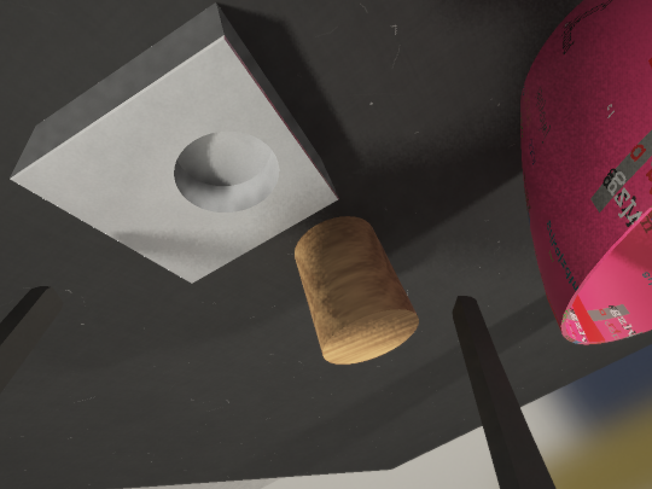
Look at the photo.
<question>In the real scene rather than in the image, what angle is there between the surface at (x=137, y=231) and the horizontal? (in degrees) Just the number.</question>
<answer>0</answer>
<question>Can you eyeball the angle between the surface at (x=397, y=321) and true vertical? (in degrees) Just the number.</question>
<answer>90</answer>
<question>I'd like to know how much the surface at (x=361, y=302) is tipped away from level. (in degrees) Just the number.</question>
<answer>90</answer>
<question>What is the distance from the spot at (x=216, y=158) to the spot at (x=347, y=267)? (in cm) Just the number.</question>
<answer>7.2</answer>
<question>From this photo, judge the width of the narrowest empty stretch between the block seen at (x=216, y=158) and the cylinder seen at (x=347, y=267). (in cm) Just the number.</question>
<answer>3.5</answer>
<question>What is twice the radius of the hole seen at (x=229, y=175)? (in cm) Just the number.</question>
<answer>3.1</answer>
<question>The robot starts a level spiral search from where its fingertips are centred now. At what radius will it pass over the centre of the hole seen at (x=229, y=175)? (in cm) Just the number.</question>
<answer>1.3</answer>
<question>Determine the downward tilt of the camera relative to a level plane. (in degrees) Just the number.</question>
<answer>38</answer>
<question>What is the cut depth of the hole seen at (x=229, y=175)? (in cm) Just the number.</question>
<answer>1.4</answer>
